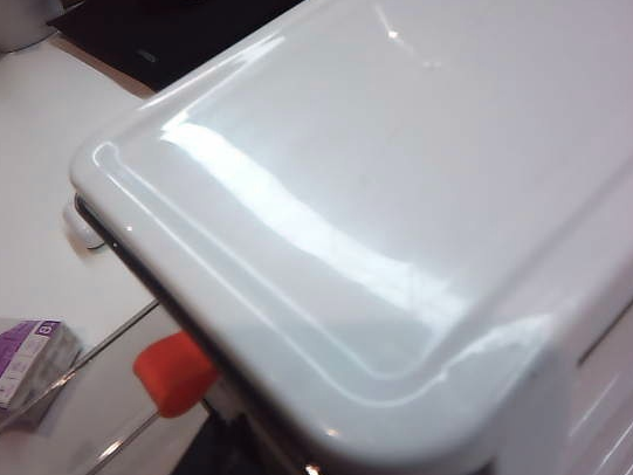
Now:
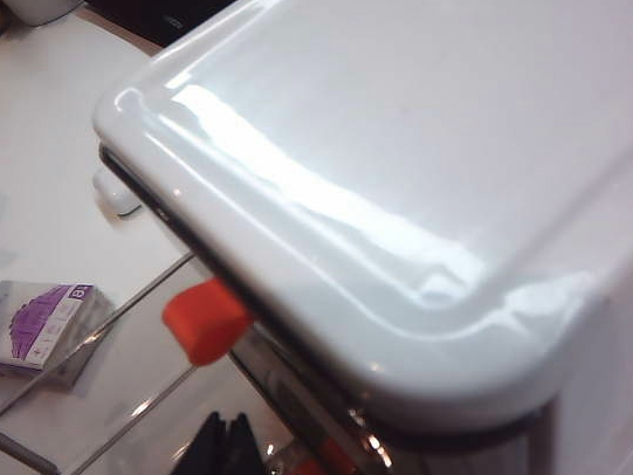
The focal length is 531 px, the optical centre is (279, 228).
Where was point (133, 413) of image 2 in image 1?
[100, 457]
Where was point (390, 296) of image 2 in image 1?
[347, 364]
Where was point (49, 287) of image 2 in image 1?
[15, 322]
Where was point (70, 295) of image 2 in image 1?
[37, 331]
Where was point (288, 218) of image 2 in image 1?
[256, 281]
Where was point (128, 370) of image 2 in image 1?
[94, 407]
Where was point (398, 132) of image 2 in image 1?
[358, 200]
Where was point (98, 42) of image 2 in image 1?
[72, 72]
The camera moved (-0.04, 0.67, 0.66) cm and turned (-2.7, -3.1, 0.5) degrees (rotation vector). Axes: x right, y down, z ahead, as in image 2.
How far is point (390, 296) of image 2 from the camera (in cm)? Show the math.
Match in image 1: (347, 364)
Lens distortion: small
Without the rotation = (347, 364) rotated by (2.7, 3.1, -0.5) degrees = (377, 338)
Parallax in y = 338 - 296 = 42 px
Pixels from centre = 338 - 228 = 110 px
Depth = (focal length * move down - pixels from centre * move ahead) / parallax = (531 * 0.67 - 110 * 0.66) / 42 = (355.77 - 72.6) / 42 = 283.17 / 42 = 6.7 cm
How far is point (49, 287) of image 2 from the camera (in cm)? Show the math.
Match in image 1: (15, 322)
Lens distortion: small
Without the rotation = (15, 322) rotated by (2.7, 3.1, -0.5) degrees = (52, 296)
Parallax in y = 296 - 287 = 9 px, too small to triangulate
Depth ~ 31.0 cm
